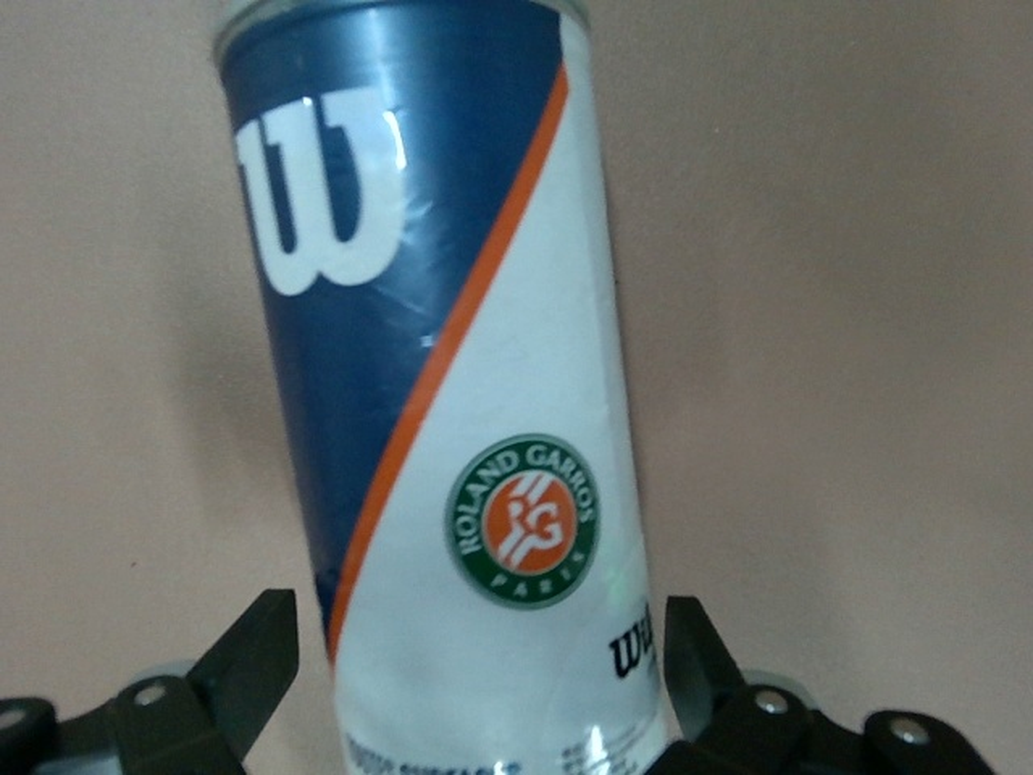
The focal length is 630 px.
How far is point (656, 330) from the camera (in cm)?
18.0
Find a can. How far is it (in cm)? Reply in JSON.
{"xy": [446, 389], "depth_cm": 10.2}
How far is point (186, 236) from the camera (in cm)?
17.2
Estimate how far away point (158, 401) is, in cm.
17.6
